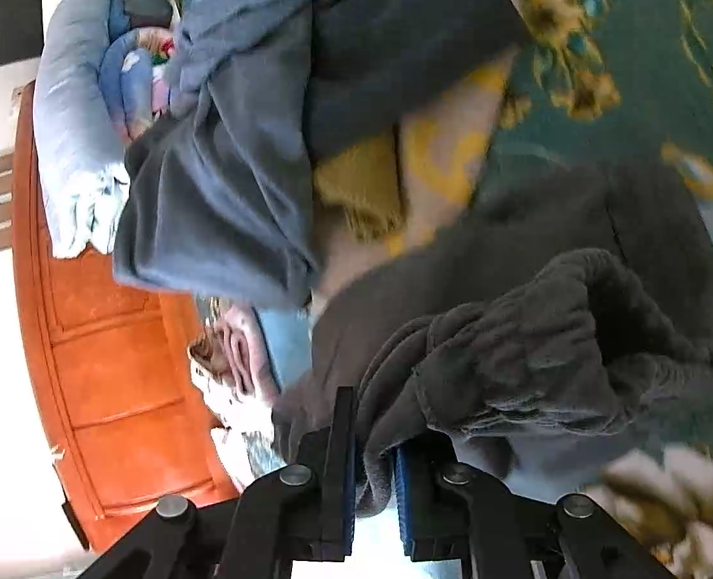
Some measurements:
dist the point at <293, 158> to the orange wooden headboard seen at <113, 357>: 1.03 metres
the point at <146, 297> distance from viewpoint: 1.09 metres
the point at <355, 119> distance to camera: 0.25 metres
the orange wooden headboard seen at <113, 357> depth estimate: 0.99 metres
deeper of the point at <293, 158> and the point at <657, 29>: the point at <293, 158>
